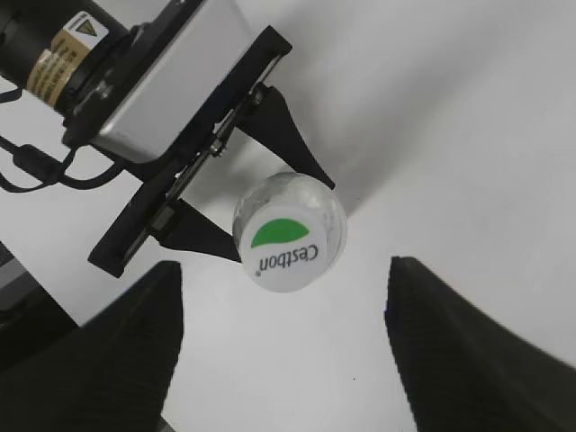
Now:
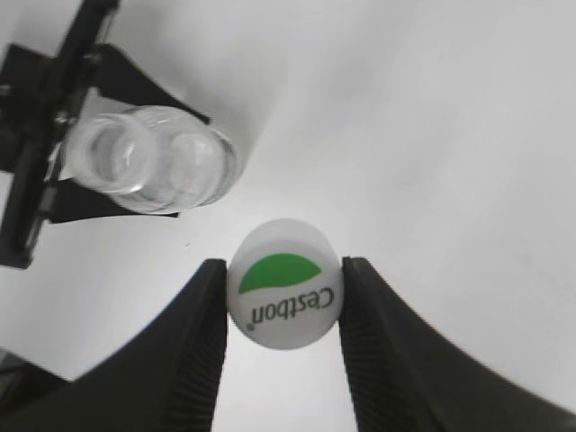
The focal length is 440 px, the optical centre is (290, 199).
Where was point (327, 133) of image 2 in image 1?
[418, 210]
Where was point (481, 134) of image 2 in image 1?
out of view
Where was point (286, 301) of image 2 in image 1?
moved
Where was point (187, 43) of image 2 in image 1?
[307, 82]
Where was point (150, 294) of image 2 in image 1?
[194, 314]
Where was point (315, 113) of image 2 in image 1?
[412, 187]
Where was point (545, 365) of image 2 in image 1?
out of view
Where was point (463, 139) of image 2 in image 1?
[557, 258]
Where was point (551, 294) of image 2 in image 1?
out of view
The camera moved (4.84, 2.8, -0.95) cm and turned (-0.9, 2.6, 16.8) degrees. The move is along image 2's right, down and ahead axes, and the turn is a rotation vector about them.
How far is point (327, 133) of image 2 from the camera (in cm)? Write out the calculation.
Match in image 1: (418, 210)
Lens distortion: small
With the camera's turn undone = (418, 210) rotated by (0.9, -2.6, -16.8) degrees = (394, 169)
Disparity in x = 394 − 327 = 67 px
Pixels from centre = 394 − 290 = 104 px
Depth = (focal length × move right − pixels from centre × move ahead) / disparity = (440 × 4.84 − 104 × (-0.95)) / 67 = (2129.6 − (-98.8)) / 67 = 2228.4 / 67 = 33.3 cm
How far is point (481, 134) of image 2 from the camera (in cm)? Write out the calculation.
Match in image 1: out of view, so can't triangulate
Depth ≈ 33.6 cm
